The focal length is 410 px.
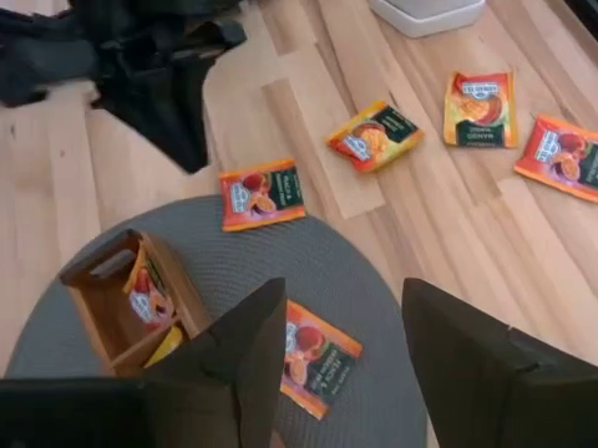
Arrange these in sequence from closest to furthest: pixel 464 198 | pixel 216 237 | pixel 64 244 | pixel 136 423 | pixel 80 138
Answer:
1. pixel 136 423
2. pixel 464 198
3. pixel 216 237
4. pixel 64 244
5. pixel 80 138

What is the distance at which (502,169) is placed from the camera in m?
0.357

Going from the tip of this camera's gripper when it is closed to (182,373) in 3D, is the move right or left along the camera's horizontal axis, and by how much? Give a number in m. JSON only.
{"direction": "left", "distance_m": 0.030}

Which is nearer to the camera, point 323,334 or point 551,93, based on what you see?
point 323,334

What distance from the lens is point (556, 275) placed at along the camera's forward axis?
1.048ft

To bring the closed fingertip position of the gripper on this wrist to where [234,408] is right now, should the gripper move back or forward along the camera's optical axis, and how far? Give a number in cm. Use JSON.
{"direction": "back", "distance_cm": 5.2}

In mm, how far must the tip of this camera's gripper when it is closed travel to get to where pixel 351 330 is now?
236

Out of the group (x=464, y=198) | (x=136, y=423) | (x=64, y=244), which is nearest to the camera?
(x=136, y=423)

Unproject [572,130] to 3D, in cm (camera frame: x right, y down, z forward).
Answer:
(24.5, -8.4, 35.2)

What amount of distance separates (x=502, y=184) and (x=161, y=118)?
28.7cm

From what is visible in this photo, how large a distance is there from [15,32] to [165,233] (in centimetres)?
27.7

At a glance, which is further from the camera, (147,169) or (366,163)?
(147,169)

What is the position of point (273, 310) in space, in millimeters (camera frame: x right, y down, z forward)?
(-5, 18, 83)

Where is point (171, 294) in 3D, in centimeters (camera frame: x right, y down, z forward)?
(-9.9, 5.5, 31.5)

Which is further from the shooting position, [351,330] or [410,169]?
[410,169]

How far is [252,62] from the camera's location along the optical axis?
1.475 feet

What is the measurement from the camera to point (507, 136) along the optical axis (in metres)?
0.365

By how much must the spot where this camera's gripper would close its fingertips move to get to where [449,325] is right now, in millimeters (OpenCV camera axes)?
(16, 1, -30)

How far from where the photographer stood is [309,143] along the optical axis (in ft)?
1.318

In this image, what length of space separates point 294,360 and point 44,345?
24.0cm

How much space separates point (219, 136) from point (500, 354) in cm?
39.3

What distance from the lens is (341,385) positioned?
0.317m

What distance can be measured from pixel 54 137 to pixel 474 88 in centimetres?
45.4

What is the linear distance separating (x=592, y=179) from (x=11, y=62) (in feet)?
1.368

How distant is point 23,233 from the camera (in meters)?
0.427

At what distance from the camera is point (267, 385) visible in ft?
0.261

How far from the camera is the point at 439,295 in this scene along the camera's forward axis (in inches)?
3.60
